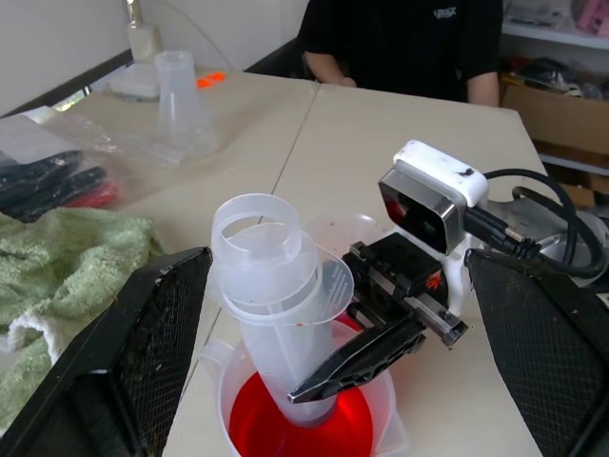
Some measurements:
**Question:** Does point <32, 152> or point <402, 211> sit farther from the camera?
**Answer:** point <32, 152>

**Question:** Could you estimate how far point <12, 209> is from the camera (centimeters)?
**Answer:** 35.5

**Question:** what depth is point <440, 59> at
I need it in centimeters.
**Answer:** 101.1

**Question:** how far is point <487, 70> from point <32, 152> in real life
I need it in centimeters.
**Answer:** 97.8

